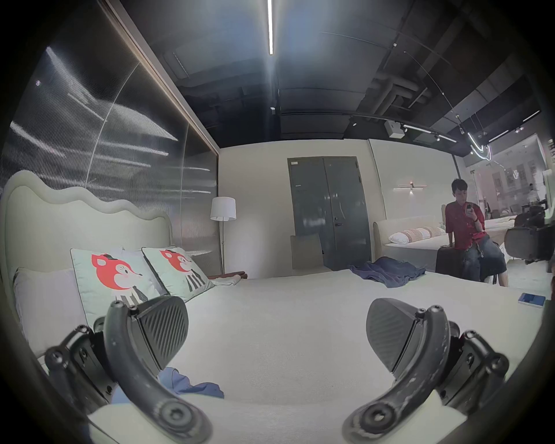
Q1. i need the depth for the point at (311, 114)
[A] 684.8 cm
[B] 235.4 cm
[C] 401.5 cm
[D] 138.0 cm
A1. B

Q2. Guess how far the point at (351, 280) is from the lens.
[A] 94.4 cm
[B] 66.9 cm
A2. A

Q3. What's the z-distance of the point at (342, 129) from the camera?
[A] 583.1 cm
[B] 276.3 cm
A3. B

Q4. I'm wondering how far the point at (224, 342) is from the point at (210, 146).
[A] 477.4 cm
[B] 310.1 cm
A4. B

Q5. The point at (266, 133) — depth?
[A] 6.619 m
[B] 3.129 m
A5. B

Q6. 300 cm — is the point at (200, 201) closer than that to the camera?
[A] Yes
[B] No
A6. A

